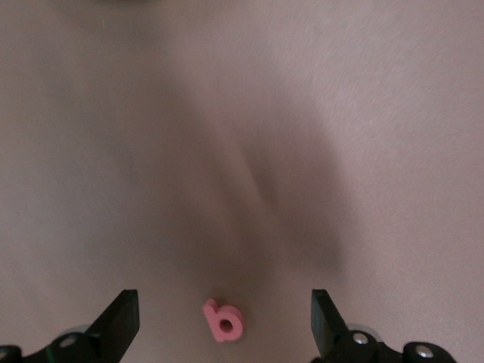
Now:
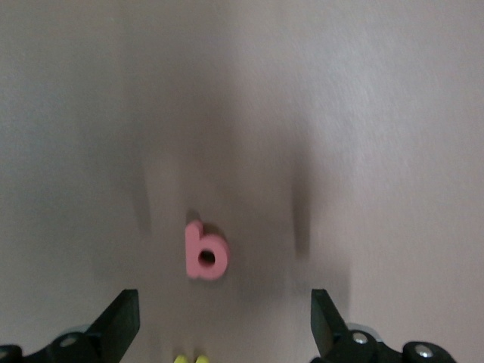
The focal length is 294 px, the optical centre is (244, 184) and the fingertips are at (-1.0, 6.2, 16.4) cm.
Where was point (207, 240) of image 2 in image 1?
[222, 313]
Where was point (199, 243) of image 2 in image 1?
[216, 316]
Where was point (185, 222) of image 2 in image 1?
[202, 302]
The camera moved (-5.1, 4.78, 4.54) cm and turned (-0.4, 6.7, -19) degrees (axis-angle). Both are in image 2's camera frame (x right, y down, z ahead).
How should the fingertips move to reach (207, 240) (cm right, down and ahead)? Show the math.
Same point in image 1: (222, 313)
Lens distortion: small
With the camera's turn undone = (222, 313) rotated by (0.4, -6.7, 19) degrees = (146, 293)
Disparity in x = 146 − 207 = -61 px
Pixels from centre = 146 − 244 = -98 px
Depth = (focal length × move right − pixels from centre × move ahead) ÷ disparity = (294 × (-5.1) − (-98) × 4.54) ÷ (-61) = (-1499.4 − (-444.92)) ÷ (-61) = -1054.48 ÷ (-61) = 17.3 cm
Right of the camera = (x − centre x) × depth ÷ focal length = (207 − 244) × 17.3 ÷ 294 = -2.2 cm
Down from the camera = (y − centre y) × depth ÷ focal length = (240 − 184) × 17.3 ÷ 294 = 3.3 cm
From the fingertips = (right, down, depth) − fingertips = (-2.2, 3.3, 17.3) − (-1.0, 6.2, 16.4) = (-1.2, -2.9, 0.9) cm
Between the fingers? no
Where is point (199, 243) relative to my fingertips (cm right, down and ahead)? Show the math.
Same point in image 1: (216, 316)
Lens distortion: small
With the camera's turn undone = (216, 316) rotated by (0.4, -6.7, 19) degrees = (139, 295)
Disparity in x = 139 − 199 = -60 px
Pixels from centre = 139 − 244 = -105 px
Depth = (focal length × move right − pixels from centre × move ahead) ÷ disparity = (294 × (-5.1) − (-105) × 4.54) ÷ (-60) = (-1499.4 − (-476.7)) ÷ (-60) = -1022.7 ÷ (-60) = 17.0 cm
Right of the camera = (x − centre x) × depth ÷ focal length = (199 − 244) × 17.0 ÷ 294 = -2.6 cm
Down from the camera = (y − centre y) × depth ÷ focal length = (243 − 184) × 17.0 ÷ 294 = 3.4 cm
From the fingertips = (right, down, depth) − fingertips = (-2.6, 3.4, 17.0) − (-1.0, 6.2, 16.4) = (-1.6, -2.8, 0.6) cm
Between the fingers? no
